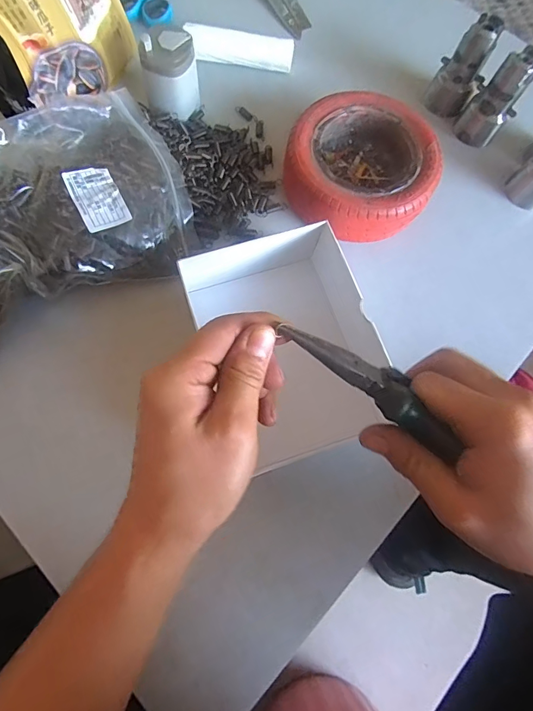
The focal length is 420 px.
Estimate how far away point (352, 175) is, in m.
0.404
